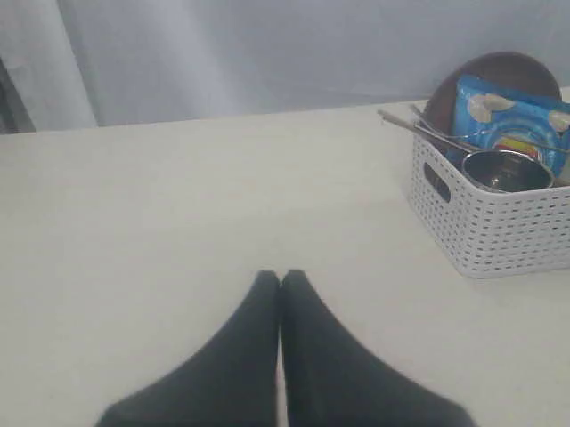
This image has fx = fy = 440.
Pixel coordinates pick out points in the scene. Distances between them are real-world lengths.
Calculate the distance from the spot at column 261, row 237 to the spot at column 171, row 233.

9.2 cm

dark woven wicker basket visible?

No

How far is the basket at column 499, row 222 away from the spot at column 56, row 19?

60.0 cm

